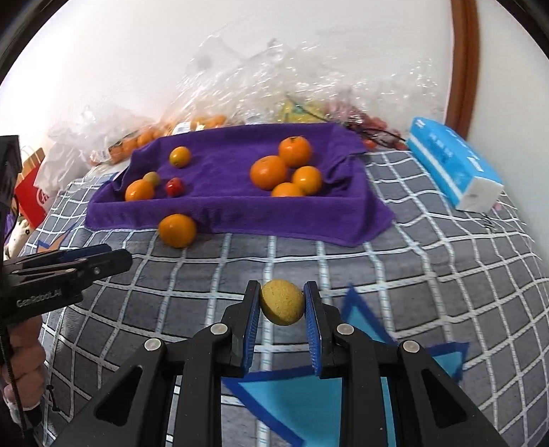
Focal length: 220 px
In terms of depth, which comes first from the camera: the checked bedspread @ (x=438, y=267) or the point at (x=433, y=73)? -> the checked bedspread @ (x=438, y=267)
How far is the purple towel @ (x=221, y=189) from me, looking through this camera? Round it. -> about 26 centimetres
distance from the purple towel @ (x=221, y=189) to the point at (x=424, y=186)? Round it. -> about 25 centimetres
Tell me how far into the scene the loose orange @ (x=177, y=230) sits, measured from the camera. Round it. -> about 18 centimetres
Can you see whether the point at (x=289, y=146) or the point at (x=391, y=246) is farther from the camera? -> the point at (x=289, y=146)
